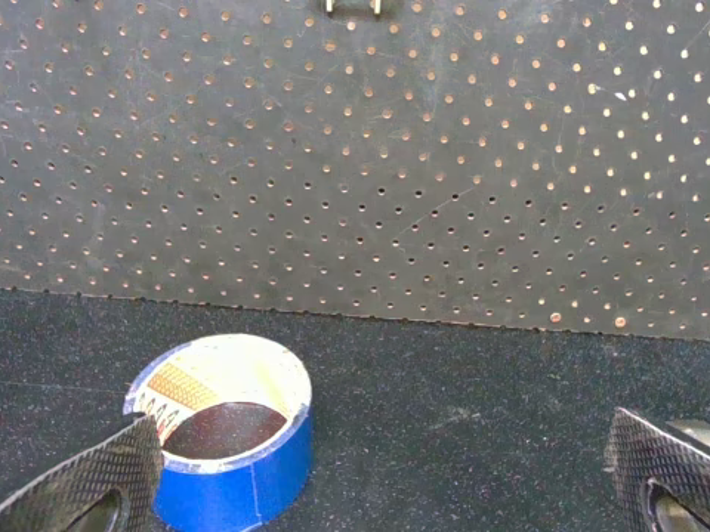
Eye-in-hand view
(1) I'm trying to tell which is farther from the camera, the point at (351,148) or the point at (210,481). Reply in plain English.
Solution: Seen from the camera, of the point at (351,148) and the point at (210,481) the further one is the point at (351,148).
(2) Distance from the point at (210,481) to the point at (269,494)? Answer in centimeters. Reply in plain English.
Solution: The straight-line distance between the point at (269,494) and the point at (210,481) is 3.5cm.
(3) Check which of the tape roll near (222,429) and the point at (269,494) is farther from the camera. Reply in plain English.
Solution: Ranking the tape roll near (222,429) and the point at (269,494) by depth, the farther comes out as the tape roll near (222,429).
(4) depth check: the point at (96,169) vs the point at (500,62), which is farther
Reply in plain English.
Solution: Between the point at (500,62) and the point at (96,169), the one that lies farther from the camera is the point at (96,169).
(5) From where this photo was taken, how far away is the point at (255,36)? Answer in centimeters. Reply in plain English.
Solution: The point at (255,36) sits 30.1cm from the camera.
(6) If you measured straight from the tape roll near (222,429) to the point at (255,36) with a ruler, what would you get? Answer in centimeters. Reply in plain English.
Solution: Between the tape roll near (222,429) and the point at (255,36), the distance is 23.6cm.
